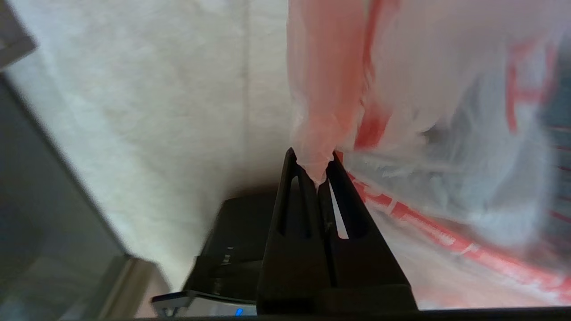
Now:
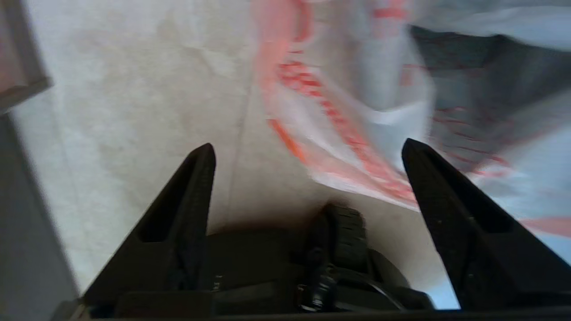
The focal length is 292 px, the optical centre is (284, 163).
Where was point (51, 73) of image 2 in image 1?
[31, 31]
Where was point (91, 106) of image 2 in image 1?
[82, 67]
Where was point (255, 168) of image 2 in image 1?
[269, 124]
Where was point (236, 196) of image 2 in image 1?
[252, 157]
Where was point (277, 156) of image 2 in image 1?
[292, 109]
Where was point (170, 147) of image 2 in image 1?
[173, 107]
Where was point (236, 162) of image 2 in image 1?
[247, 119]
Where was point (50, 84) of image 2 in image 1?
[35, 45]
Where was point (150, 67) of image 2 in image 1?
[130, 12]
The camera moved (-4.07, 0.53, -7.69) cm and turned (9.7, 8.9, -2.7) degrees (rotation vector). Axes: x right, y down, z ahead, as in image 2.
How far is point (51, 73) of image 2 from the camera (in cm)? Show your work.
Same point in image 1: (31, 31)
Lens distortion: small
Without the rotation = (31, 31) rotated by (-9.7, -8.9, 2.7) degrees = (-32, 58)
Shift in x = -32 - 51 = -83 px
Pixels from centre = -32 - 284 = -316 px
Depth = (focal length × move right - pixels from centre × move ahead) / shift = (292 × (-4.07) - (-316) × (-7.69)) / (-83) = (-1188.44 - 2430.04) / (-83) = -3618.48 / (-83) = 43.6 cm
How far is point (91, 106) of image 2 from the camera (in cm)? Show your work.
Same point in image 1: (82, 67)
Lens distortion: small
Without the rotation = (82, 67) rotated by (-9.7, -8.9, 2.7) degrees = (23, 100)
Shift in x = 23 - 91 = -68 px
Pixels from centre = 23 - 284 = -261 px
Depth = (focal length × move right - pixels from centre × move ahead) / shift = (292 × (-4.07) - (-261) × (-7.69)) / (-68) = (-1188.44 - 2007.09) / (-68) = -3195.53 / (-68) = 47.0 cm
